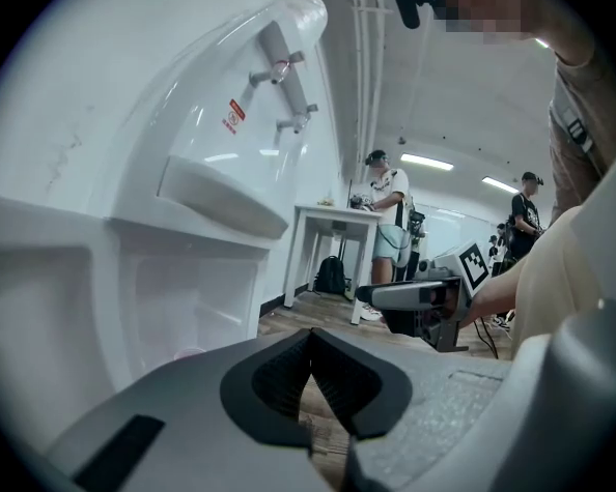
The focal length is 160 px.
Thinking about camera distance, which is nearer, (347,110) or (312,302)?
(312,302)

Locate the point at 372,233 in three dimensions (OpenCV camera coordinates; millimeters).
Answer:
(446, -87, 1031)

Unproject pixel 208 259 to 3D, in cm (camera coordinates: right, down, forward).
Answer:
(-13.7, 1.8, 19.7)

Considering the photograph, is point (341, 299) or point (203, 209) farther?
point (341, 299)

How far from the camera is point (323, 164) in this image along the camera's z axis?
1.738m

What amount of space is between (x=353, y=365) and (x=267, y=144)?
0.323 meters

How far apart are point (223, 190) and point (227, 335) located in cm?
34.4

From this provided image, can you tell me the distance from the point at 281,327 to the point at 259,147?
2.666ft

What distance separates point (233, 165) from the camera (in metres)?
0.193

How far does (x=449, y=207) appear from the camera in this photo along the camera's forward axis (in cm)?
351.6

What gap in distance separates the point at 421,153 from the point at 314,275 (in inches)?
156.77

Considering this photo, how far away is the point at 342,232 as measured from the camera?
143.8 centimetres

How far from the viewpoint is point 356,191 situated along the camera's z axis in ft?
14.124

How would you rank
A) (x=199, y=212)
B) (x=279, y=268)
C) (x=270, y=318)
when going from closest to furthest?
1. (x=199, y=212)
2. (x=270, y=318)
3. (x=279, y=268)

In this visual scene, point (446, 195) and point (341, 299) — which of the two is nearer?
point (341, 299)

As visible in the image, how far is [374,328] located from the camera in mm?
960

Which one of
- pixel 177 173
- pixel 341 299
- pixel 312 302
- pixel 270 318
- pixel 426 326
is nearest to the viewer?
pixel 177 173

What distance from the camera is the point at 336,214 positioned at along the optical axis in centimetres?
107.8

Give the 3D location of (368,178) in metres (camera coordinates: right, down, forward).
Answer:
(1.754, -1.968, 4.183)

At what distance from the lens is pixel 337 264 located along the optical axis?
2147mm

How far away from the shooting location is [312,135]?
1224 mm

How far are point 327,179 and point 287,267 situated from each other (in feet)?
4.878

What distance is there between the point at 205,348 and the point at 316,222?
1118mm
